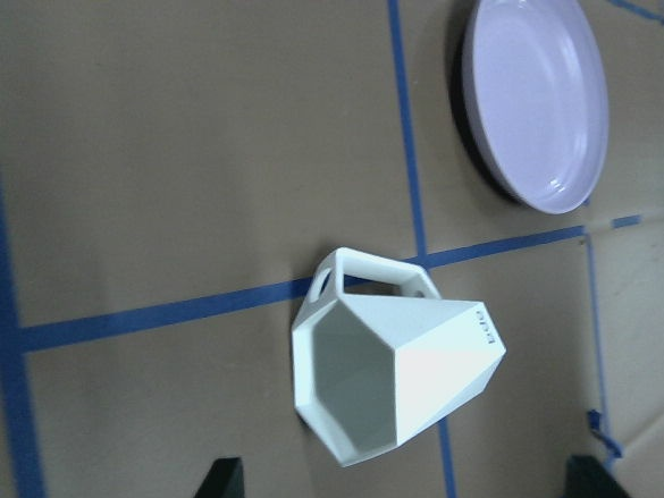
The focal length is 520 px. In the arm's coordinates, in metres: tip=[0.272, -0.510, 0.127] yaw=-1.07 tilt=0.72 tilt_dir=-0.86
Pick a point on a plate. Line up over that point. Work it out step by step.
Plate: pixel (534, 78)
Spot straight below the gripper: (221, 398)
Offset right in the picture ~ 0.279 m
Offset up in the picture ~ 0.233 m
Picture right, in the arm's axes = (cos(yaw), sin(yaw)) = (cos(-1.07), sin(-1.07)) = (0.480, -0.877)
Picture up, in the arm's axes = (-sin(yaw), cos(yaw)) = (0.877, 0.480)
Move = offset right * picture right + offset up * picture up = 0.279 * (0.480, -0.877) + 0.233 * (0.877, 0.480) = (0.338, -0.133) m
New position = tip + move = (0.272, -0.510) + (0.338, -0.133) = (0.610, -0.643) m
Distance to move = sqrt(0.338**2 + (-0.133)**2) = 0.363 m
Lined up before moving (within 0.02 m)? 0.363 >= 0.02, so no
